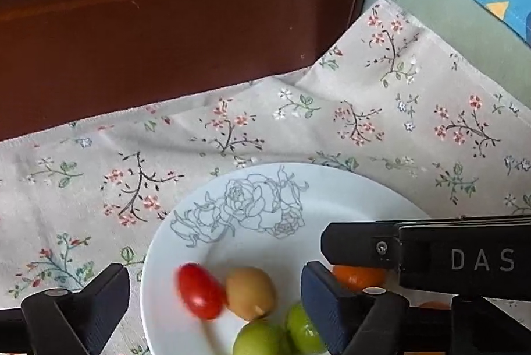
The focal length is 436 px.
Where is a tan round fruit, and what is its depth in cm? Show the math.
Pixel: (251, 292)
Opposite edges: (226, 296), (276, 290)
Apparent span = √((276 − 226)² + (296 − 290)²) = 50 px
Actual span ≈ 2.6 cm
Distance from the camera = focal length × actual span ÷ apparent span = 436 × 2.6 ÷ 50 = 22.7 cm
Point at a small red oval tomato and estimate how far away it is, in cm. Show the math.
Pixel: (200, 291)
Opposite edges: (177, 268), (221, 313)
Apparent span = √((221 − 177)² + (313 − 268)²) = 63 px
Actual span ≈ 3.3 cm
Distance from the camera = focal length × actual span ÷ apparent span = 436 × 3.3 ÷ 63 = 22.8 cm
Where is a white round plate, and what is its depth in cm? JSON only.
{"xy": [343, 189], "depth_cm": 28.9}
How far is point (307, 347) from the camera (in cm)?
19.0
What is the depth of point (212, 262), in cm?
24.0
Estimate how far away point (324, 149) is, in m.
0.335
